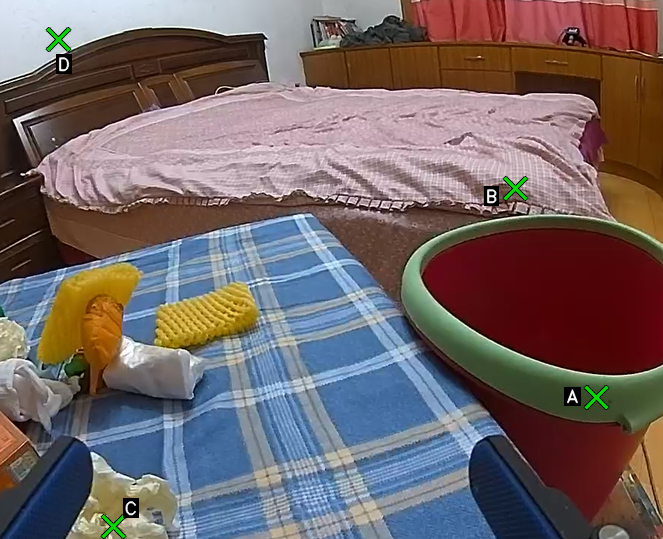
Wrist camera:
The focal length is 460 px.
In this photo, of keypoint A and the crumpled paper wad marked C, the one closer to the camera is the crumpled paper wad marked C.
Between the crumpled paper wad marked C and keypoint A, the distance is 25 cm.
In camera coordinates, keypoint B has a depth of 75 cm.
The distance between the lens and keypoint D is 185 cm.
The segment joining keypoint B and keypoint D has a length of 228 cm.
